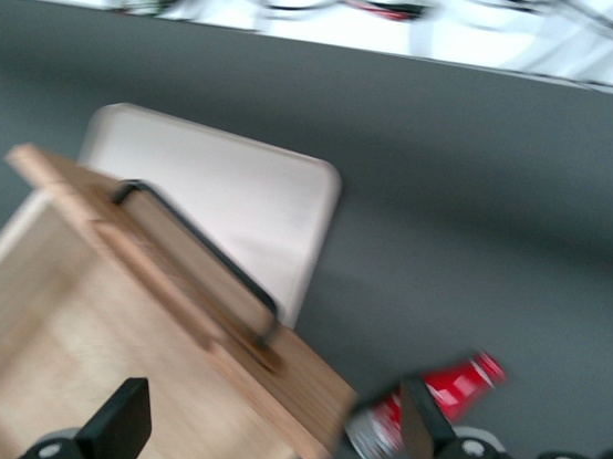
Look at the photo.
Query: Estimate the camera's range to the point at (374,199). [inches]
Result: Around 21.6 in.
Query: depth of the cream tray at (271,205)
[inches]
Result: Around 22.7 in.
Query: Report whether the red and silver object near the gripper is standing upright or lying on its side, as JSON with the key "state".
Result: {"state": "lying on its side"}
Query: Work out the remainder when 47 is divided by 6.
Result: The remainder when 47 is divided by 6 is 5.
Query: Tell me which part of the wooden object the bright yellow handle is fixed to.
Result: The handle is black, not bright yellow, and it's fixed to the wooden object's edge panel.
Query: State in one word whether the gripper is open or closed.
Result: Open
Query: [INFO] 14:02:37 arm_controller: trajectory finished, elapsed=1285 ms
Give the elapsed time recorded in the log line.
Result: The elapsed time recorded was 1285 ms.
